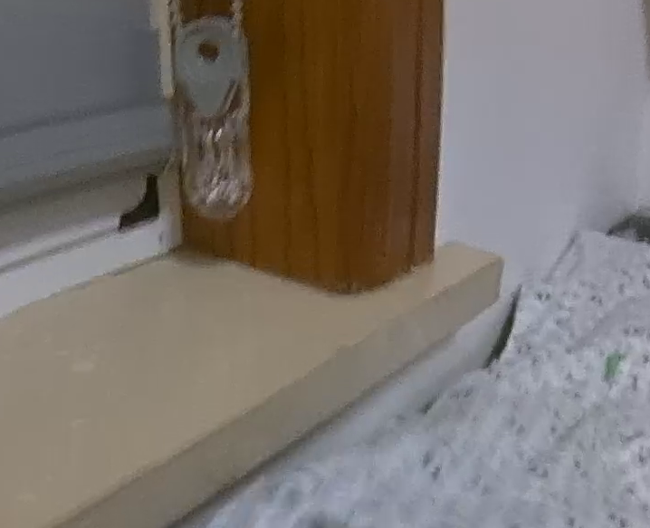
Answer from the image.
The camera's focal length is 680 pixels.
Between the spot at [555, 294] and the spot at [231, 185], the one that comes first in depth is the spot at [231, 185].
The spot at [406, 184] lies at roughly 13 inches from the camera.
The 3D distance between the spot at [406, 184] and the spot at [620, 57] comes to 21 inches.
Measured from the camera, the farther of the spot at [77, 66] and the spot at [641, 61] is the spot at [641, 61].
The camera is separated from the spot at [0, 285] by 11 inches.
